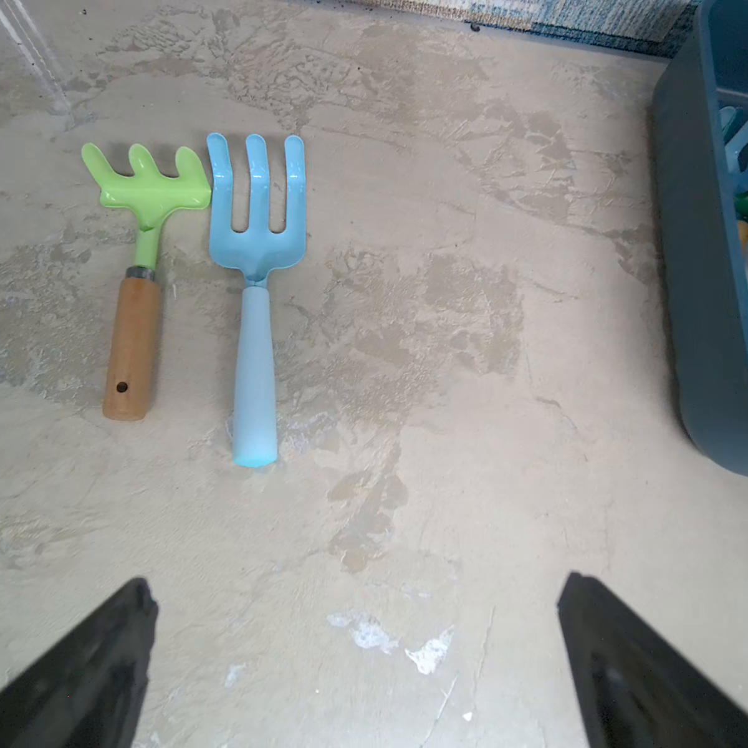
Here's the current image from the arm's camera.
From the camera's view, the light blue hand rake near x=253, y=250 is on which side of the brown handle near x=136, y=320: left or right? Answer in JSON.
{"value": "right"}
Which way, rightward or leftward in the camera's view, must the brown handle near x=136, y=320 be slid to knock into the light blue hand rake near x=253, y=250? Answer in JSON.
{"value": "rightward"}
